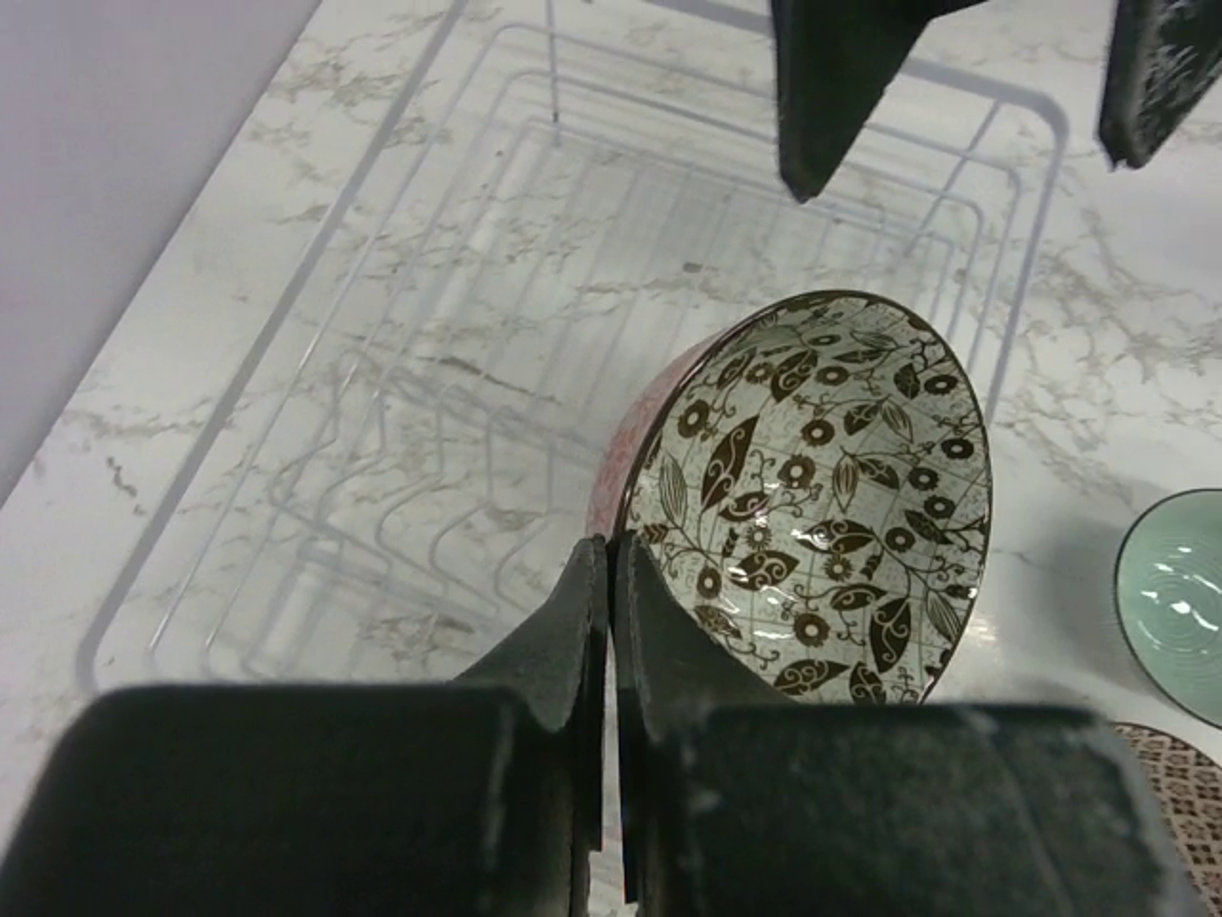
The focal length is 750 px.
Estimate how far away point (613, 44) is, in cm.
51.1
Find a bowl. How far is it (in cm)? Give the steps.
Pixel: (1169, 568)
Endpoints: (1168, 499), (1168, 694)
Apparent span = 694 − 499 = 195 px
True span ≈ 9.0 cm
Depth = focal length × true span ÷ apparent span = 750 × 9.0 ÷ 195 = 34.6 cm
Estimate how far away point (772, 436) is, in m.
0.214
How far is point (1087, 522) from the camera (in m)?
0.408
